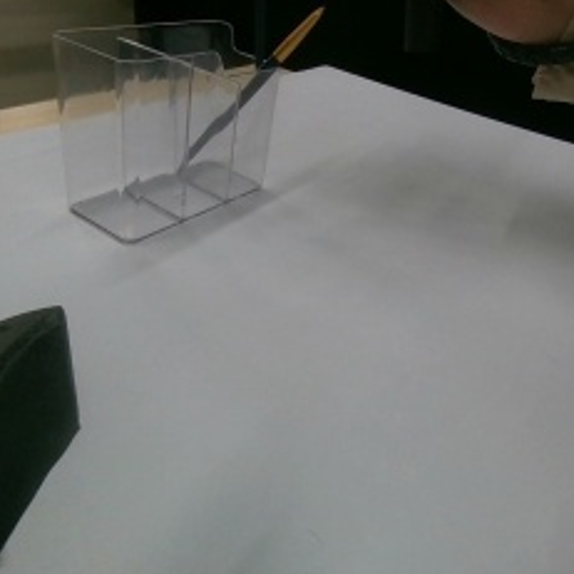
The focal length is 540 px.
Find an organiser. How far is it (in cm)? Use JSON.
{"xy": [167, 98], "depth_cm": 27.8}
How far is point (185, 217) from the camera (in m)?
0.337
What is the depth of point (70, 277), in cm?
27.8
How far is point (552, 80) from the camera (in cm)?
34.1
